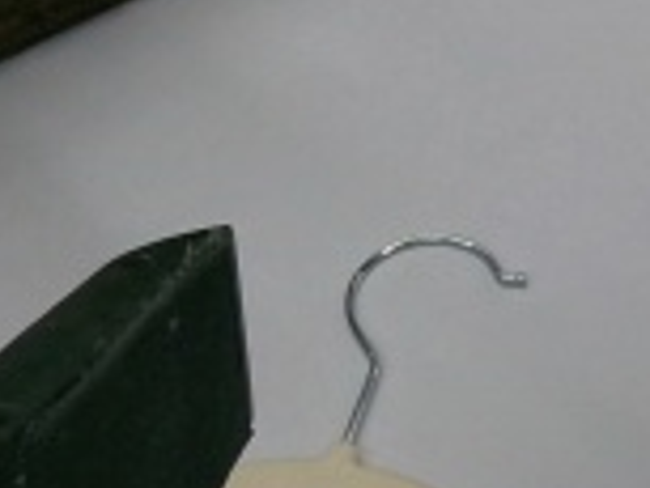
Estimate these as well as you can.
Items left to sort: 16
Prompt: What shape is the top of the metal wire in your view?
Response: It curves round into an open hook, a bit like a question mark.

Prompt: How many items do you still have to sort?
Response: 16 items

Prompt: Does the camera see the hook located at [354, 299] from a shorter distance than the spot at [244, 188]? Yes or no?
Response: Yes

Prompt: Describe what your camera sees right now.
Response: A hanger with a silver metal hook and a cream-coloured body lies on a plain, pale grey surface, with only the top of its body in view. A dark green, angular piece, probably part of the gripper, comes in from the lower left. Something dark brown shows in the top left corner.

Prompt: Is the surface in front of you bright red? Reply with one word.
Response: No

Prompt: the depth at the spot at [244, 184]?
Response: The spot at [244, 184] sits about 32.6 centimeters away.

